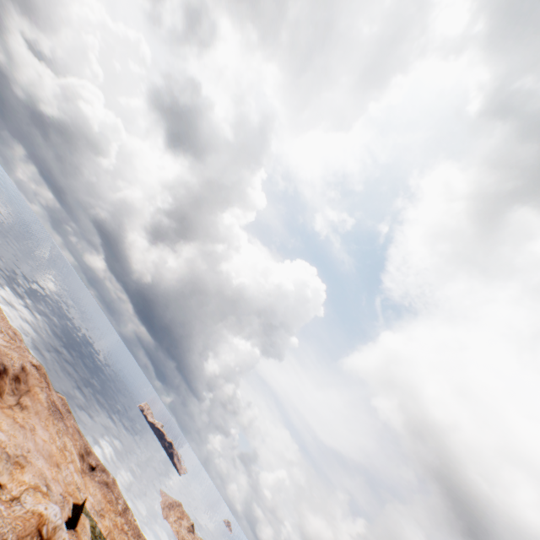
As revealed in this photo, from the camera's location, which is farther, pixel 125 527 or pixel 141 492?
pixel 141 492

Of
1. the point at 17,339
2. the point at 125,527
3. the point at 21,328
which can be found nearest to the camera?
the point at 17,339

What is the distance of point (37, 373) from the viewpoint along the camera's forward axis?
29359mm

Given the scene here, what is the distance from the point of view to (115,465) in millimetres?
71938

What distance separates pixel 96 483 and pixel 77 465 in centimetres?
982

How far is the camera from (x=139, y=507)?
231ft

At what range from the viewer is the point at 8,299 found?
71438mm

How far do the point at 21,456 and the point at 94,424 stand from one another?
6744cm

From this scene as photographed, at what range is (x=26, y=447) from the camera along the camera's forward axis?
2281cm

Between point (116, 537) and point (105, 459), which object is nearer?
point (116, 537)

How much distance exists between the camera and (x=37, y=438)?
24922mm

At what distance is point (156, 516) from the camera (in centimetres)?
7800

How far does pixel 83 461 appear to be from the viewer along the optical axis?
3572 centimetres

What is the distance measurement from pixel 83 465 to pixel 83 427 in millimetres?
41229

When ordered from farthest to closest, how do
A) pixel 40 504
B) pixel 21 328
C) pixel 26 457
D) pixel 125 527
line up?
1. pixel 21 328
2. pixel 125 527
3. pixel 26 457
4. pixel 40 504

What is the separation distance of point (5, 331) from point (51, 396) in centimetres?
901

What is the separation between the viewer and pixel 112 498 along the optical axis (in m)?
38.4

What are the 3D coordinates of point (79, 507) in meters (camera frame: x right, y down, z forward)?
(-18.92, 23.61, 26.84)

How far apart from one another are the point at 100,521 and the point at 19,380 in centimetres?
2196

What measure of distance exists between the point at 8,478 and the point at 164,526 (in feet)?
280

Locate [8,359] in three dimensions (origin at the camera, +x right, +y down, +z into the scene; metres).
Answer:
(-23.58, 8.04, 24.38)

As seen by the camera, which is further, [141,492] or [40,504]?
[141,492]

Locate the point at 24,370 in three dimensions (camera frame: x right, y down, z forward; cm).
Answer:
(-2431, 997, 2669)
